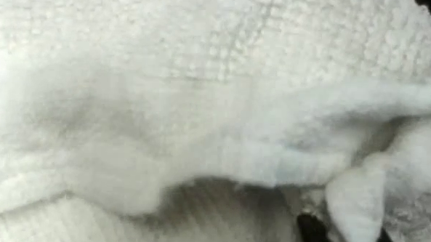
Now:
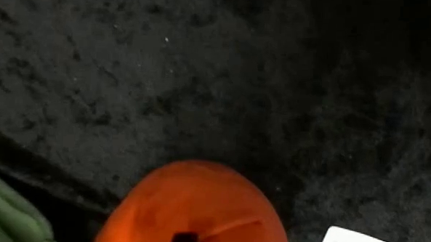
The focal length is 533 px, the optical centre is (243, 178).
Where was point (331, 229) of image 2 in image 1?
out of view
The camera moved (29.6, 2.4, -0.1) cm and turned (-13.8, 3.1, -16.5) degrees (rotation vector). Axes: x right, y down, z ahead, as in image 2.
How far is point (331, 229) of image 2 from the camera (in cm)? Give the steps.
Same point in image 1: out of view, so can't triangulate
Depth ≈ 24.5 cm
